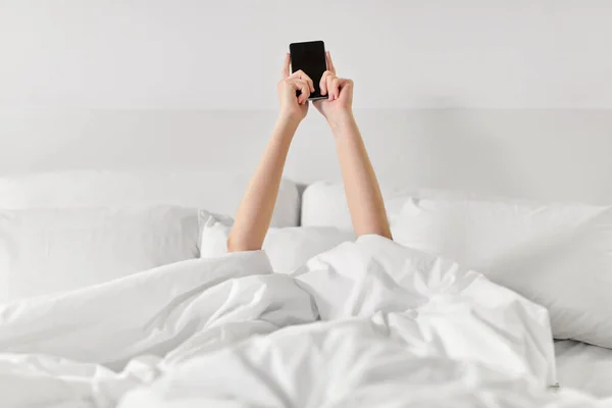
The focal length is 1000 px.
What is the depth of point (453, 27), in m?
2.461
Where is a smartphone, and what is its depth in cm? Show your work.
Position in the image: (309, 62)
Edge pixels: (304, 43), (319, 98)
Span in pixels = √((319 - 304)² + (98 - 43)²) = 57 px
Actual span ≈ 13.0 cm
Depth = focal length × actual span / span in pixels = 1000 × 13.0 / 57 = 228.1 cm
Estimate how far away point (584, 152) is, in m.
2.360
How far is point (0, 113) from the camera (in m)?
2.550
